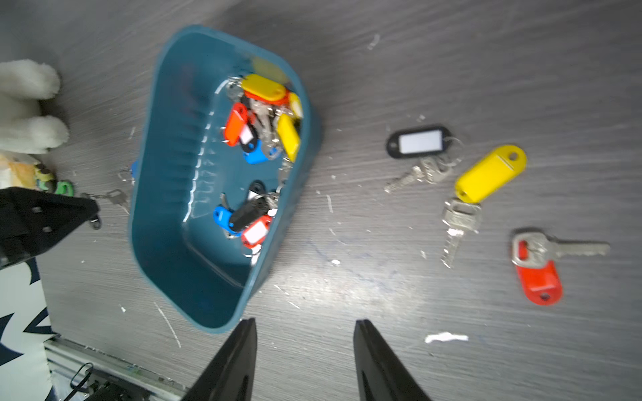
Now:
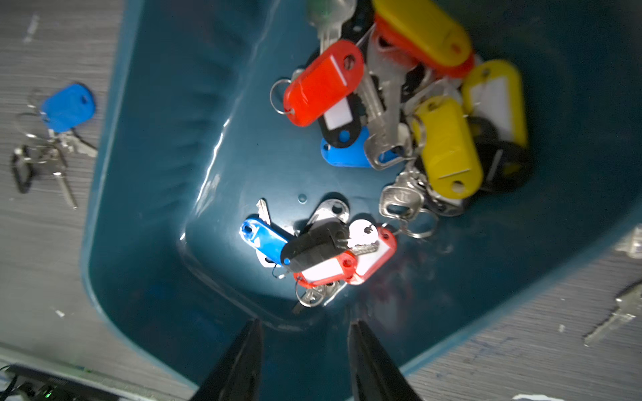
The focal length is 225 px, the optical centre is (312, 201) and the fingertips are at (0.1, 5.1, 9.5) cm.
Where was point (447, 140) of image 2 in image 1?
[286, 131]
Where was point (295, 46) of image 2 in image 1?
[225, 111]
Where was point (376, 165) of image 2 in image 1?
[269, 158]
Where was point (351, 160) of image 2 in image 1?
[258, 158]
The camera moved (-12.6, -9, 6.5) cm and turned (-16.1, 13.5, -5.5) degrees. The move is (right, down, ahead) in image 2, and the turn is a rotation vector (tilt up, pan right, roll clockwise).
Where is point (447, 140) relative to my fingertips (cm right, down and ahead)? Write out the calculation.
In image 1: (286, 131)
Lens distortion: small
Without the rotation = (286, 131) rotated by (16.1, -13.5, 5.5) degrees = (233, 40)
Disparity in x = 233 - 447 = -214 px
Pixels from centre = 233 - 312 = -79 px
Depth = (focal length · move right - pixels from centre · move ahead) / disparity = (225 · (-12.6) - (-79) · 6.5) / (-214) = (-2835 - (-513.5)) / (-214) = -2321.5 / (-214) = 10.8 cm
Right of the camera ≈ 6.5 cm
Down from the camera ≈ -2.8 cm
From the fingertips = (right, down, depth) - fingertips = (6.5, -2.8, 10.8) - (0.1, 5.1, 9.5) = (6.4, -7.9, 1.3) cm
Is that point where the fingertips would close? no
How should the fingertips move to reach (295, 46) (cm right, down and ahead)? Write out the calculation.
In image 1: (225, 111)
Lens distortion: small
Without the rotation = (225, 111) rotated by (16.1, -13.5, 5.5) degrees = (146, -11)
Disparity in x = 146 - 295 = -149 px
Pixels from centre = 146 - 312 = -166 px
Depth = (focal length · move right - pixels from centre · move ahead) / disparity = (225 · (-12.6) - (-166) · 6.5) / (-149) = (-2835 - (-1079)) / (-149) = -1756 / (-149) = 11.8 cm
Right of the camera ≈ -0.9 cm
Down from the camera ≈ -7.6 cm
From the fingertips = (right, down, depth) - fingertips = (-0.9, -7.6, 11.8) - (0.1, 5.1, 9.5) = (-1.0, -12.7, 2.3) cm
Is that point where the fingertips would close? no
